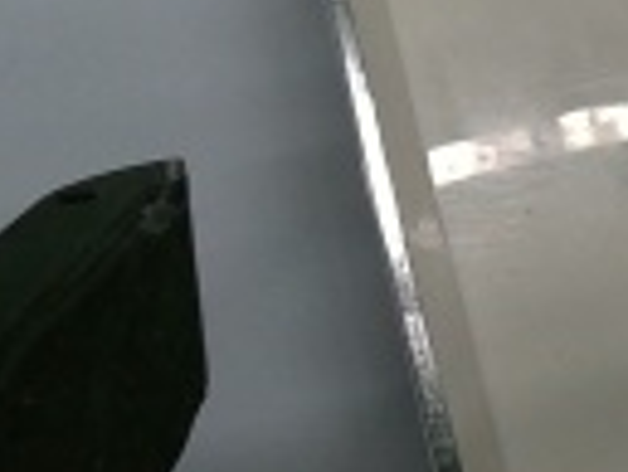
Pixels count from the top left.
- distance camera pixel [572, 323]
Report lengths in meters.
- I'd say 0.126 m.
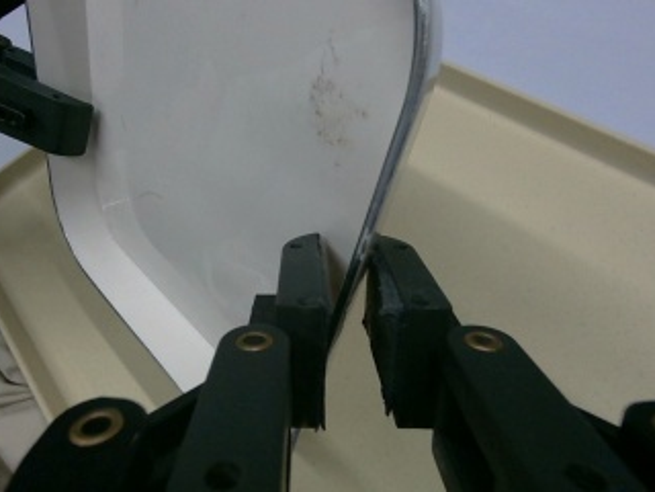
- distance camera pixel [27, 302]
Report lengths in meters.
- I'd say 0.230 m.
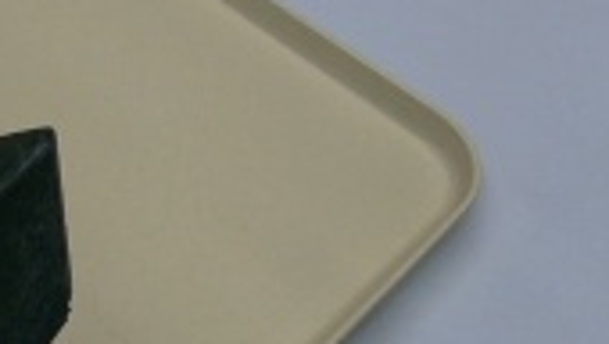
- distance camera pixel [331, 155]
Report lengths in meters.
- I'd say 0.278 m.
